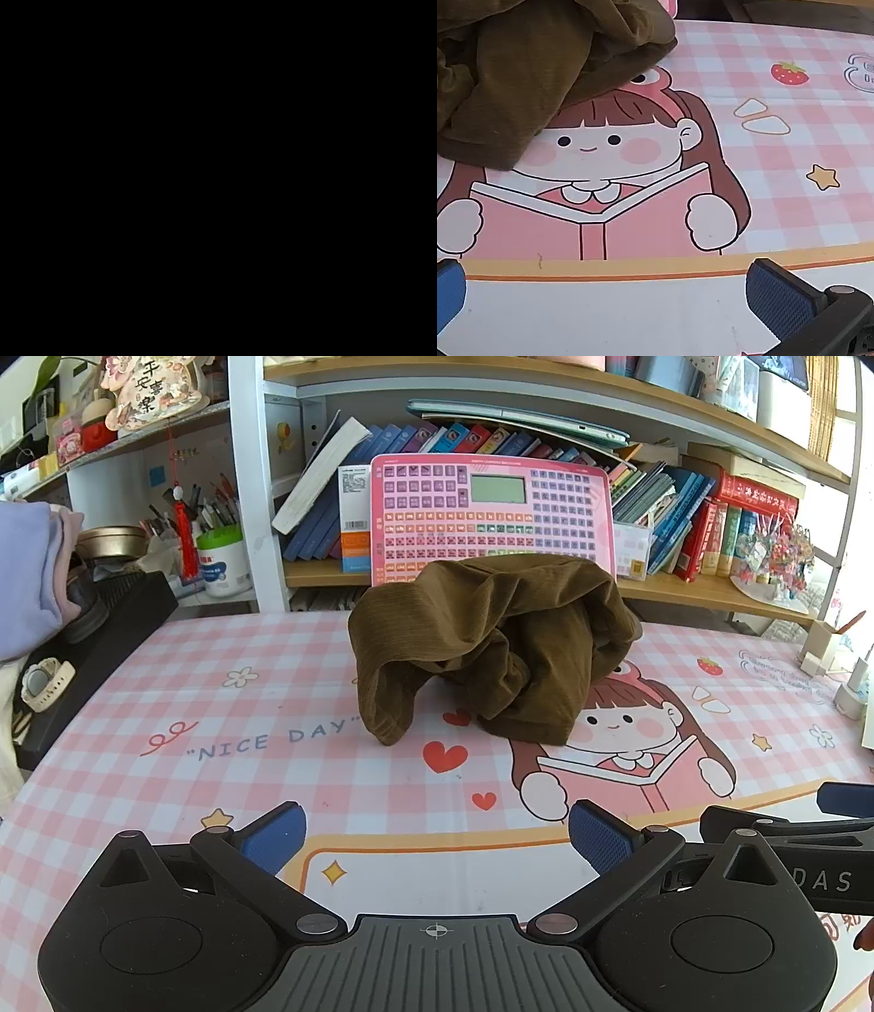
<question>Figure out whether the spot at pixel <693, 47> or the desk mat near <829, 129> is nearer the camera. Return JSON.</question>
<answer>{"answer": "desk mat near <829, 129>"}</answer>
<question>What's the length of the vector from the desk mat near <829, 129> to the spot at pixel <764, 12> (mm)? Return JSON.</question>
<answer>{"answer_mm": 237}</answer>
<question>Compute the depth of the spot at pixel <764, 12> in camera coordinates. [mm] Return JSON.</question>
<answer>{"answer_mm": 523}</answer>
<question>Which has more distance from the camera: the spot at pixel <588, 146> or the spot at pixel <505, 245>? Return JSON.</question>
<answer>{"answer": "spot at pixel <588, 146>"}</answer>
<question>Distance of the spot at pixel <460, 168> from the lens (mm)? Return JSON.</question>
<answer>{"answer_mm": 299}</answer>
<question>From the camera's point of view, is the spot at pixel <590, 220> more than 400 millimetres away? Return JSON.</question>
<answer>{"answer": false}</answer>
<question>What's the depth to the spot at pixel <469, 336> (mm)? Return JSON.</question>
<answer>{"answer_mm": 211}</answer>
